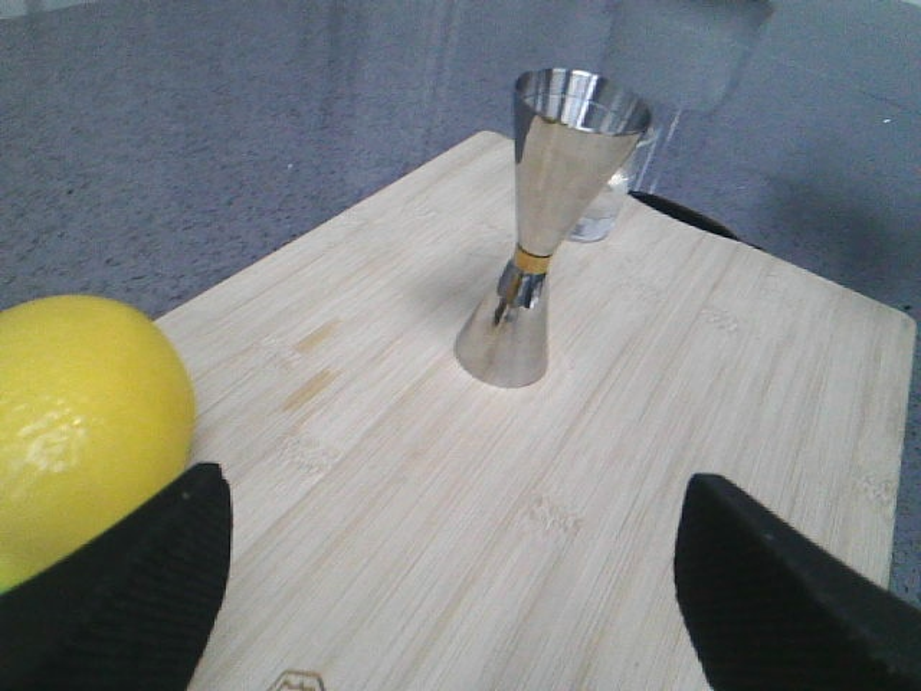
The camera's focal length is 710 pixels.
Question: How far ahead along the tool axis is the jigger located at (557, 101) from the TCP?
Options: 6.2 inches | 10.6 inches
Answer: 6.2 inches

Question: how much up/down does the arm need to go, in the tool frame, to face the jigger straight on
Options: down 2.2 inches | up 2.2 inches
Answer: up 2.2 inches

Question: What forward distance along the tool axis separates the fingertips from the lemon?
Options: 4.4 inches | 2.3 inches
Answer: 2.3 inches

Question: For the gripper to line up with the wooden board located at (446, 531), what vertical move in the gripper's frame is needed?
Options: up 3.0 inches | down 3.0 inches
Answer: down 3.0 inches

Question: What forward advance puts the fingertips level with the wooden board?
Options: 3.8 inches | 5.6 inches
Answer: 3.8 inches

Question: What's the sideways correction so the jaws line up with the wooden board, in inches?
Answer: Left 0.1 inches

